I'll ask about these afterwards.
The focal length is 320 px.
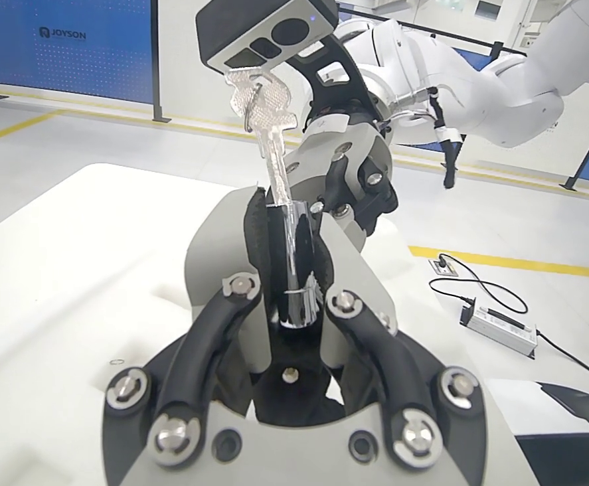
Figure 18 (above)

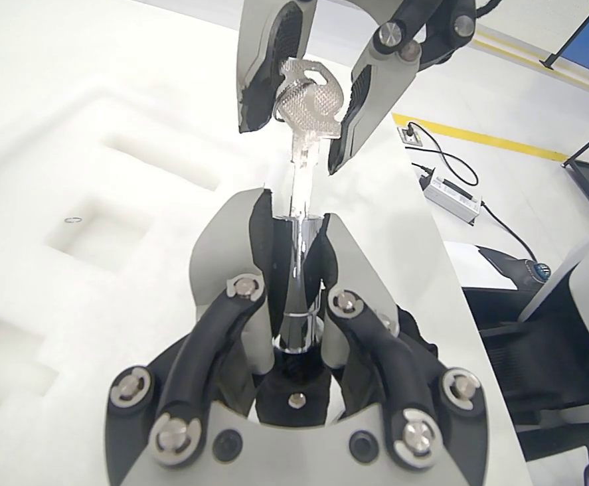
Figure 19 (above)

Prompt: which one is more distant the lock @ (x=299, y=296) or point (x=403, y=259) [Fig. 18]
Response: point (x=403, y=259)

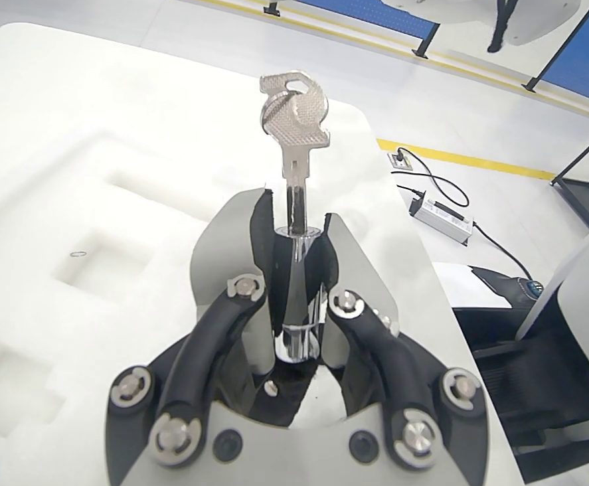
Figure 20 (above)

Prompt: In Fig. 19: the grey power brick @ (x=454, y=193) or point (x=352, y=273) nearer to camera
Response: point (x=352, y=273)

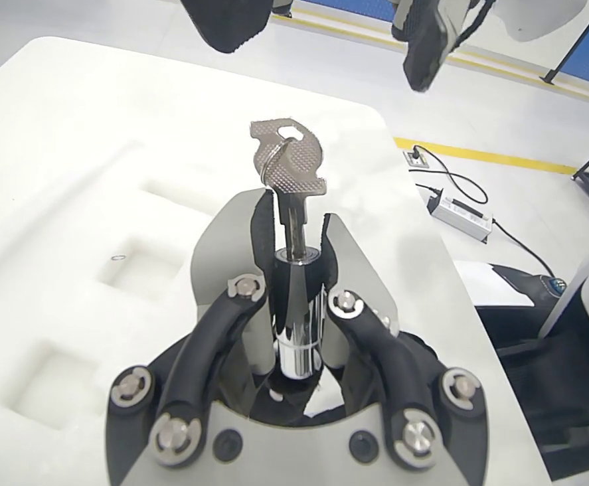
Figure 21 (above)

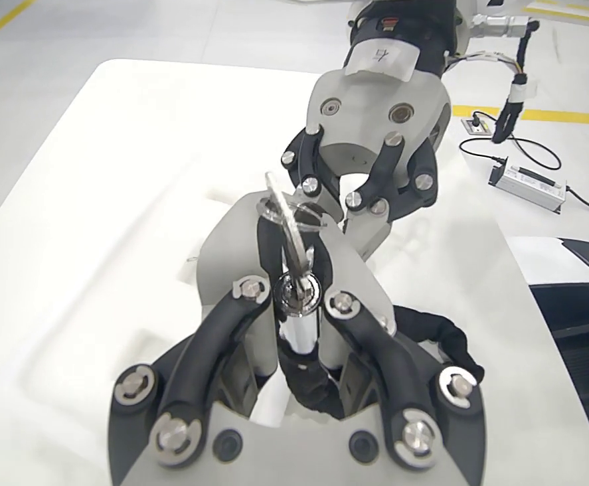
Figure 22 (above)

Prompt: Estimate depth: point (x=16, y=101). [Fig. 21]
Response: 360 mm

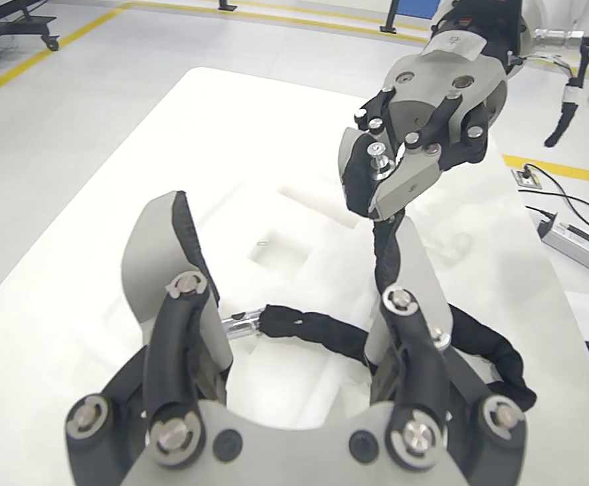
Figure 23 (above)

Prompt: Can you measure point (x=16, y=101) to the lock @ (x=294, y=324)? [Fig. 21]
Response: 462 mm

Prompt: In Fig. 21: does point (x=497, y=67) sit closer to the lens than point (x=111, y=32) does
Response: no

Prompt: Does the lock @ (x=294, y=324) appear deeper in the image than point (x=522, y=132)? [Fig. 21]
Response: no

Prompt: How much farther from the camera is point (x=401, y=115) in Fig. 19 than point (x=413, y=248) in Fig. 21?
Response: 1380 mm

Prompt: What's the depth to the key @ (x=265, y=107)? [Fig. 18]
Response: 119 mm

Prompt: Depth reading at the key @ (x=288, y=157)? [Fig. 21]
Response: 110 mm

